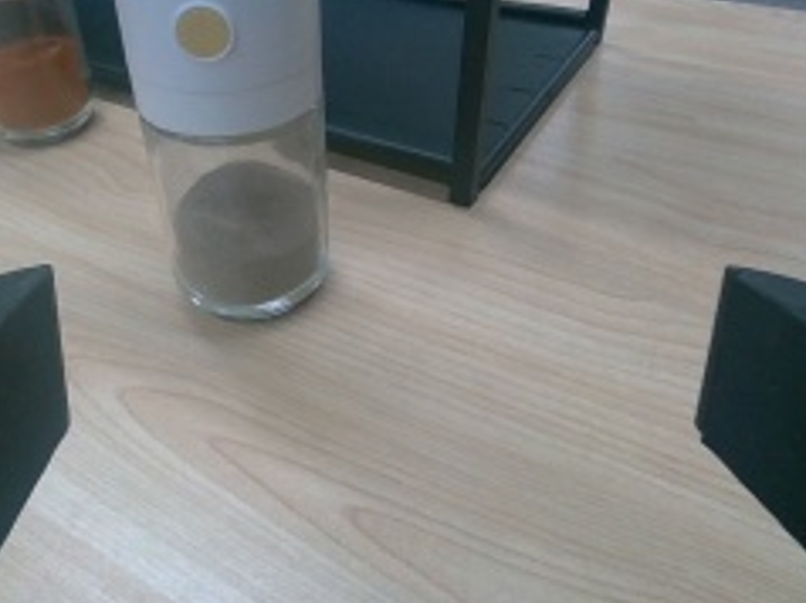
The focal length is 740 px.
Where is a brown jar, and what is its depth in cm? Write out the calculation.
Position in the image: (235, 99)
Endpoints: (141, 117), (324, 107)
Size in the image = sqrt((324 - 141)^2 + (117 - 107)^2) = 183 px
Physical size ≈ 5.9 cm
Depth = focal length * physical size / size in the image = 740 * 5.9 / 183 = 23.9 cm
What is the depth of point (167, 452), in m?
0.239
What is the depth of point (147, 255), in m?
0.322
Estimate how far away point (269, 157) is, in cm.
23.8
